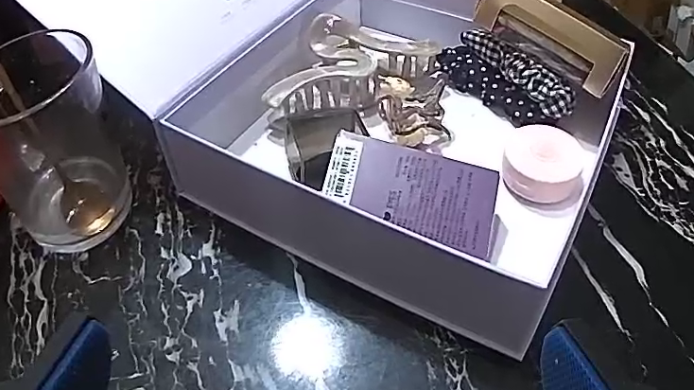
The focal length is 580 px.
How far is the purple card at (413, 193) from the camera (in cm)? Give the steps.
Physical span ≈ 9.1 cm
Edge pixels: (326, 168), (494, 217)
Span in the image = √((494 − 326)² + (217 − 168)²) = 175 px
Depth = focal length × physical span / span in the image = 580 × 9.1 / 175 = 30.2 cm
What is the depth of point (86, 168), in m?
0.292
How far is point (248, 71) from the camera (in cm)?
36.8
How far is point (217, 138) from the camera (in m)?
0.362
